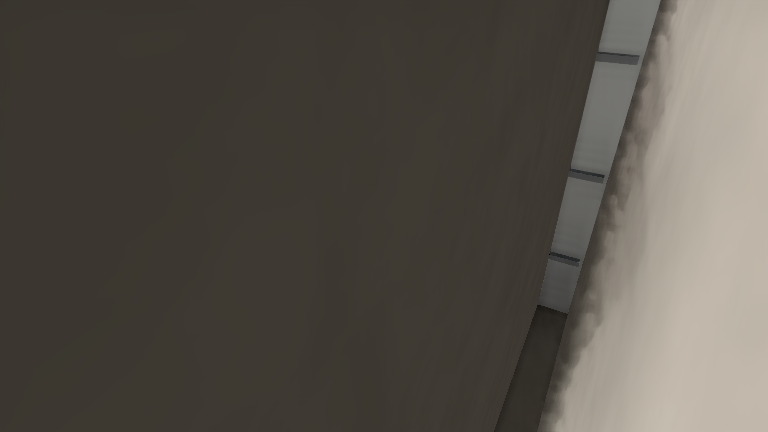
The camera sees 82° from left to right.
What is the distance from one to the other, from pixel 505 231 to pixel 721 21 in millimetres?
968

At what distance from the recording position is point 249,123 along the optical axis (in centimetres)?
28.7

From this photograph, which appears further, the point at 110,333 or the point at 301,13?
the point at 301,13

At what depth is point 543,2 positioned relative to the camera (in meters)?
1.002

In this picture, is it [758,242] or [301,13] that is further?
[301,13]

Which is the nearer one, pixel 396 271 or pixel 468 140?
pixel 396 271

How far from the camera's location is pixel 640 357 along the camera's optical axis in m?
0.345

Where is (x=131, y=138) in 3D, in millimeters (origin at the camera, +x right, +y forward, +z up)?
(-124, 219, 38)

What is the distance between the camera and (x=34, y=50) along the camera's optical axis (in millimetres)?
174

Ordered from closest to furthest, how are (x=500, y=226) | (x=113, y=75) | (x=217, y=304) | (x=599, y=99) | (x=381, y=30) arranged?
(x=113, y=75) → (x=217, y=304) → (x=381, y=30) → (x=500, y=226) → (x=599, y=99)

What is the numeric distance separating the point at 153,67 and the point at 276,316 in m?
0.218

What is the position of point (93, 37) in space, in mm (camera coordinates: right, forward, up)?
(-125, 192, 77)

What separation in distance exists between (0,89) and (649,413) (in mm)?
365

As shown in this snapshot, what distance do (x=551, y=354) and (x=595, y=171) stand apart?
5.082 ft

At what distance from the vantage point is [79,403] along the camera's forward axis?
0.230 meters

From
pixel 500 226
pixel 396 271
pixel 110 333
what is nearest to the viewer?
pixel 110 333

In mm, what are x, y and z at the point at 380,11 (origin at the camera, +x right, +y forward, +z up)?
(-3, 395, 181)

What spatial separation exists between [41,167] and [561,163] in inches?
104.46

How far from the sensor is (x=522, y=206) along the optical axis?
1.542 meters

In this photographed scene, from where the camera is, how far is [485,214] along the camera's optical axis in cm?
101.9

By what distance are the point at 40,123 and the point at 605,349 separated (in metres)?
0.618

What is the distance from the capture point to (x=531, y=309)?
3513 millimetres

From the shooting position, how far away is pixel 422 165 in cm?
58.3
